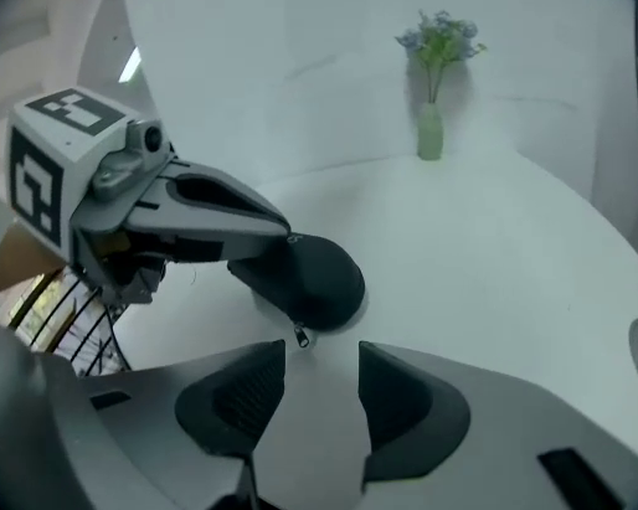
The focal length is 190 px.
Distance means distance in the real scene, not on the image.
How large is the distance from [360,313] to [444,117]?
48.8cm

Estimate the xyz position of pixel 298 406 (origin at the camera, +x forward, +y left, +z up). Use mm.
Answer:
(108, 15, -104)

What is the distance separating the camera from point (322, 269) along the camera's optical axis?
12.5 centimetres

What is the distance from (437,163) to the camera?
1.125ft

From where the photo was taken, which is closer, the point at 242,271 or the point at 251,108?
the point at 242,271

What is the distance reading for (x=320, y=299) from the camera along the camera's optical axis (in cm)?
11.8

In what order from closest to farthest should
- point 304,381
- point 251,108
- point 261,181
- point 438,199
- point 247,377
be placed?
point 247,377 < point 304,381 < point 438,199 < point 251,108 < point 261,181

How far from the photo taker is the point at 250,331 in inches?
6.72

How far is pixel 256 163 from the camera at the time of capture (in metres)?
0.601

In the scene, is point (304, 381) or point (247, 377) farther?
point (304, 381)

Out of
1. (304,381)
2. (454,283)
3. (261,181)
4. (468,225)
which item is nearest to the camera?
(304,381)

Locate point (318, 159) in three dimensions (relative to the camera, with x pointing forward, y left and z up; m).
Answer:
(0.522, 0.003, 0.285)

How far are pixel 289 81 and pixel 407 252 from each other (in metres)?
0.533

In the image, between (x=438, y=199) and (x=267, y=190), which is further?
(x=267, y=190)

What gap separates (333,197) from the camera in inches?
13.86

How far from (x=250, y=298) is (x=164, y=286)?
24.7 centimetres

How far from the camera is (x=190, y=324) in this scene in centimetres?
20.6

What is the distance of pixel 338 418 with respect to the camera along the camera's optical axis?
96mm

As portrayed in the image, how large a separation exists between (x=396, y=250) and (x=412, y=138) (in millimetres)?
377

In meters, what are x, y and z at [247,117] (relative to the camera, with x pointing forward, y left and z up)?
(0.495, 0.228, 0.435)

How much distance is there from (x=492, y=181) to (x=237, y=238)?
380mm

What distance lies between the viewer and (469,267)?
0.147 m

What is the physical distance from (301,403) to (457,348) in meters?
0.115
